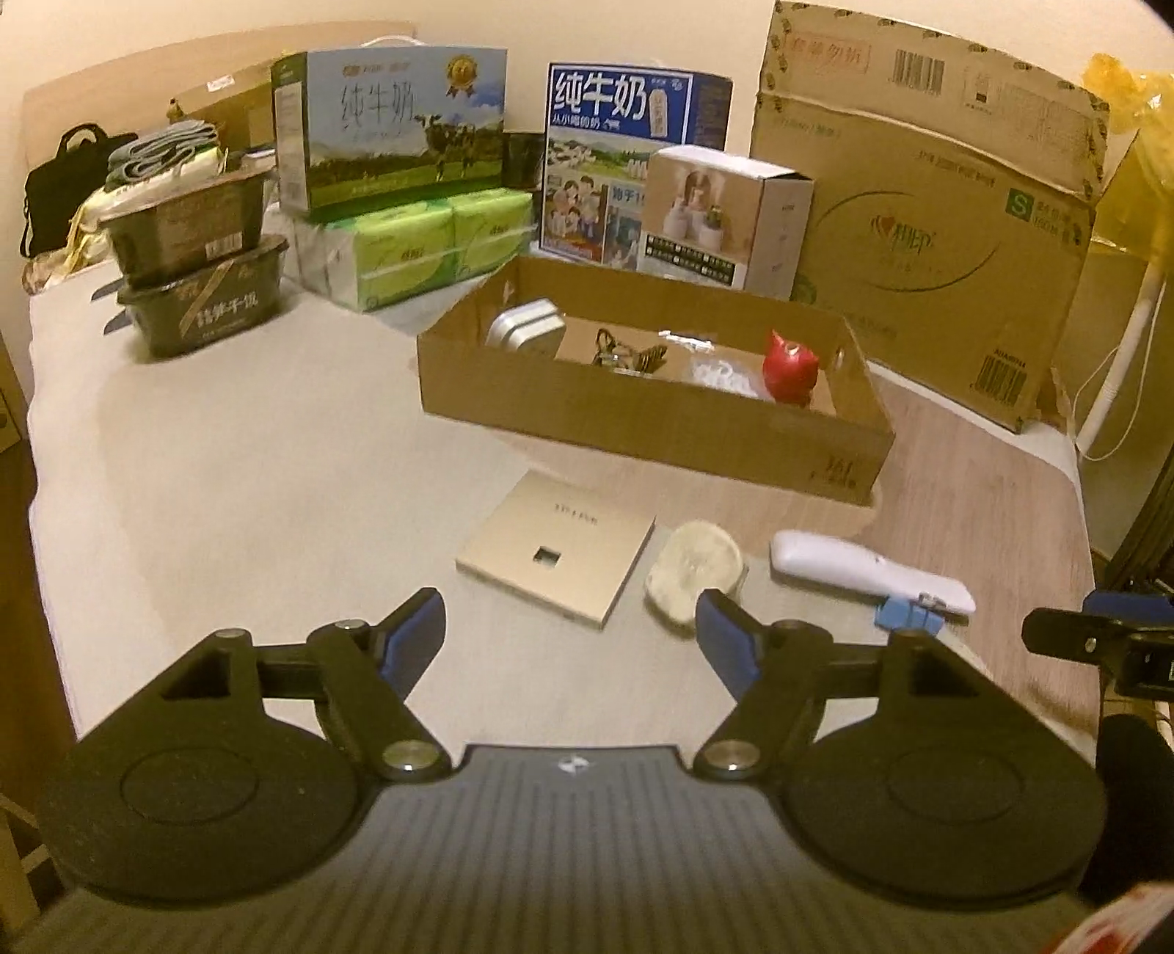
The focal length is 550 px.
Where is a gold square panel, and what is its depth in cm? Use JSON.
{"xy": [555, 547], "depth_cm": 29.6}
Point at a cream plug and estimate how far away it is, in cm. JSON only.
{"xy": [694, 569], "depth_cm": 26.0}
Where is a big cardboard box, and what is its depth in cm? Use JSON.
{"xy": [932, 213], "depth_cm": 42.3}
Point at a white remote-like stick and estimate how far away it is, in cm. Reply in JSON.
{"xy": [870, 573], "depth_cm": 28.0}
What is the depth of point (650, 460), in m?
0.374
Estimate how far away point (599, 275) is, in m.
0.513
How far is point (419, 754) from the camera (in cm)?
6.0
